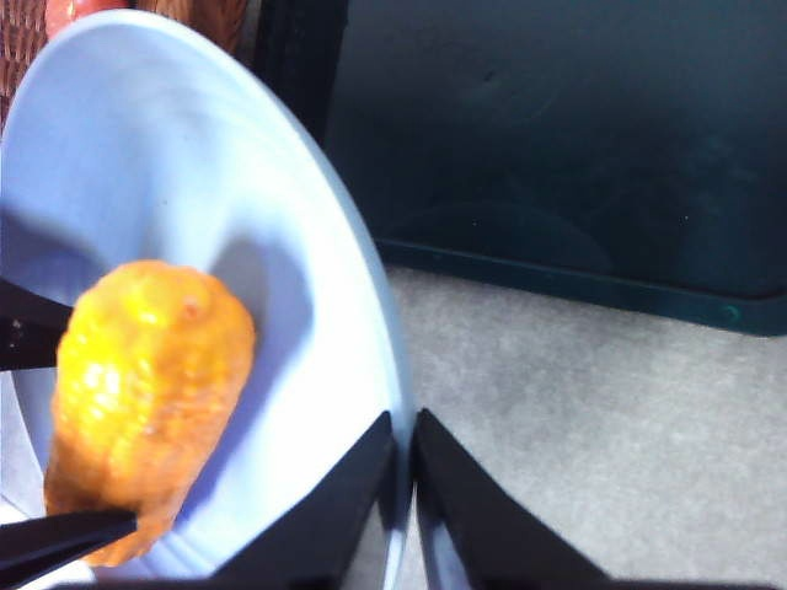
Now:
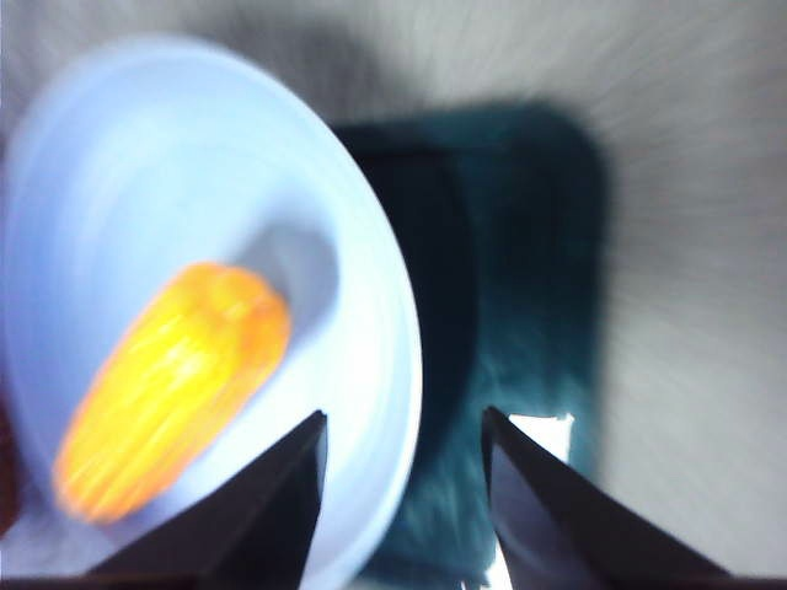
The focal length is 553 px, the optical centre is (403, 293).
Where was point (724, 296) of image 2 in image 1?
out of view
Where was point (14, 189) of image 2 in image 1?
out of view
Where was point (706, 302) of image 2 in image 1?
out of view
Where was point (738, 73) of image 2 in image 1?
out of view
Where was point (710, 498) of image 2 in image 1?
out of view
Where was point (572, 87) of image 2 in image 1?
out of view
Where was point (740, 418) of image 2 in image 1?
out of view
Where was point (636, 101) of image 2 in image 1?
out of view
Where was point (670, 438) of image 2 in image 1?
out of view
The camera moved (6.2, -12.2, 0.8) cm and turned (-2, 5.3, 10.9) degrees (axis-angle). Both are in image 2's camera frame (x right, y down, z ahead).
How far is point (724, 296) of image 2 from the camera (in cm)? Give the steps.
Match in image 1: out of view, so can't triangulate
Depth by eye ≈ 14.5 cm
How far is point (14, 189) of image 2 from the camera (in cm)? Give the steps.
Match in image 1: out of view, so can't triangulate
Depth by eye ≈ 22.2 cm
